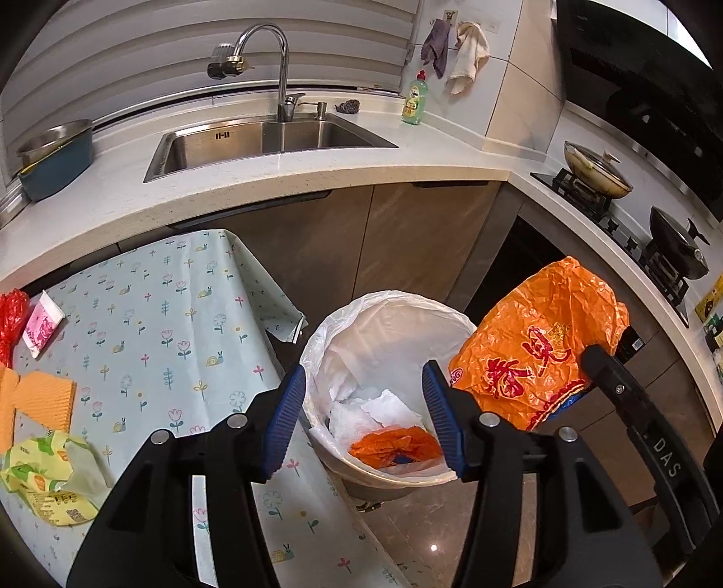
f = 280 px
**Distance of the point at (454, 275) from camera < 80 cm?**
No.

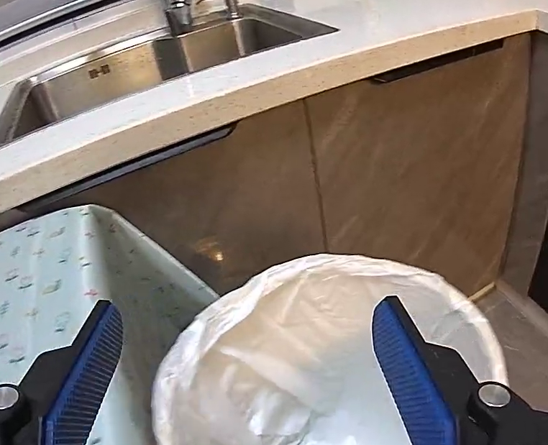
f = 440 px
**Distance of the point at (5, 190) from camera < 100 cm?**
Yes.

